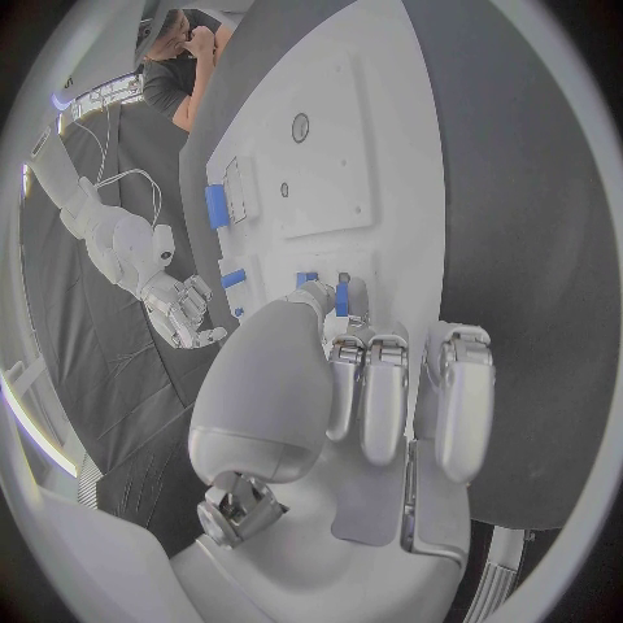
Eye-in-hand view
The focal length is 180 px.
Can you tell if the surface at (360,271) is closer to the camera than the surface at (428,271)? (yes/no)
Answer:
No
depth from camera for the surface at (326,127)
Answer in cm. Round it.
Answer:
Approximately 11 centimeters
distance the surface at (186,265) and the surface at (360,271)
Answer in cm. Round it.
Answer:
Approximately 120 centimeters
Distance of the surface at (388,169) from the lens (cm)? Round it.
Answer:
Approximately 10 centimeters
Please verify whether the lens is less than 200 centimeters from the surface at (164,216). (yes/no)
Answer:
Yes
